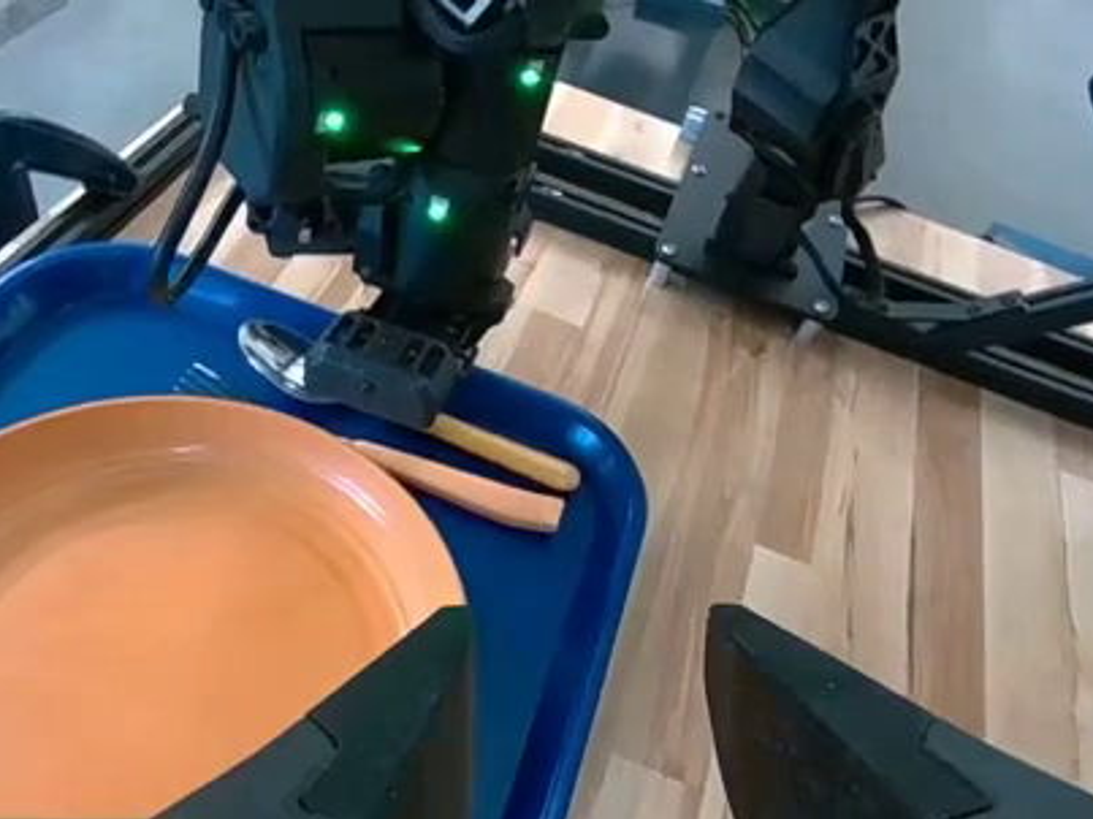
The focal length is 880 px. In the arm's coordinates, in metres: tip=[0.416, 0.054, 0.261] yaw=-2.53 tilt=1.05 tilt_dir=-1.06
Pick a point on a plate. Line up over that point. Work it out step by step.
Plate: pixel (120, 587)
Spot straight below the gripper: below the image
Offset right in the image: about -0.144 m
Offset up in the image: about 0.159 m
Image right, in the arm's axes = (cos(yaw), sin(yaw)) = (cos(-2.53), sin(-2.53)) = (-0.819, -0.574)
Image up, in the arm's axes = (-sin(yaw), cos(yaw)) = (0.574, -0.819)
Move = offset right * image right + offset up * image up = -0.144 * (-0.819, -0.574) + 0.159 * (0.574, -0.819) = (0.209, -0.048) m
New position = tip + move = (0.416, 0.054) + (0.209, -0.048) = (0.625, 0.006) m
Distance to move = sqrt(0.209^2 + (-0.048)^2) = 0.214 m
Lined up before the move (within 0.02 m)? 0.214 >= 0.02, so no
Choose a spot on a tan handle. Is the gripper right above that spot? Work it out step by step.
Tan handle: pixel (524, 511)
Spot straight below the gripper: below the image
Offset right in the image: about 0.035 m
Offset up in the image: about 0.224 m
Image right, in the arm's axes = (cos(yaw), sin(yaw)) = (cos(-2.53), sin(-2.53)) = (-0.819, -0.574)
Image up, in the arm's axes = (-sin(yaw), cos(yaw)) = (0.574, -0.819)
Move = offset right * image right + offset up * image up = 0.035 * (-0.819, -0.574) + 0.224 * (0.574, -0.819) = (0.100, -0.204) m
New position = tip + move = (0.416, 0.054) + (0.100, -0.204) = (0.516, -0.150) m
Distance to move = sqrt(0.100^2 + (-0.204)^2) = 0.227 m
Lined up (within 0.02 m)? 0.227 >= 0.02, so no
